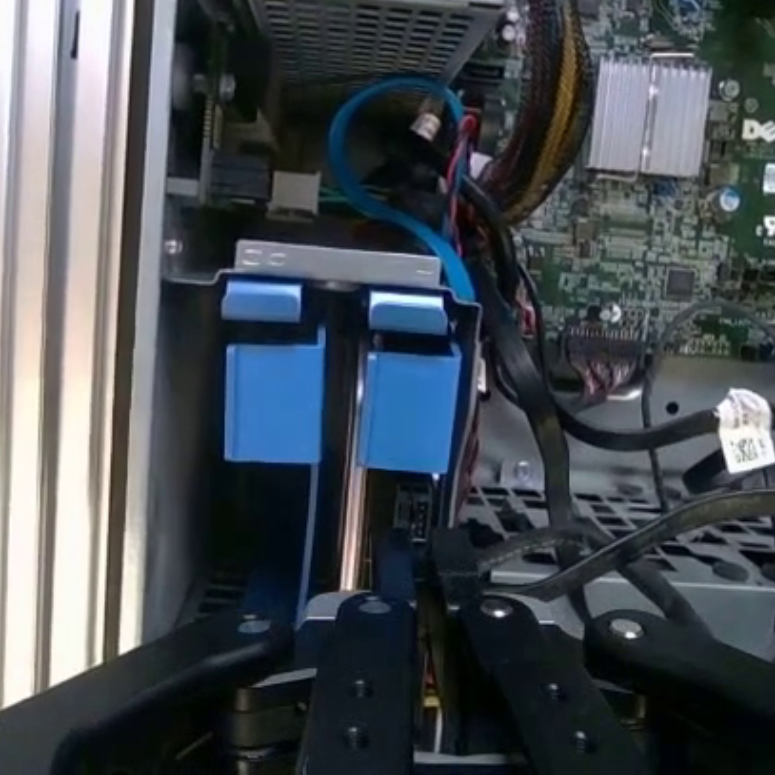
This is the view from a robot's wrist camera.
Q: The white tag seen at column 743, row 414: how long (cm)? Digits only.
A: 2.1
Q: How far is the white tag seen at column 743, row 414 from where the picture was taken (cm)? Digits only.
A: 20.0
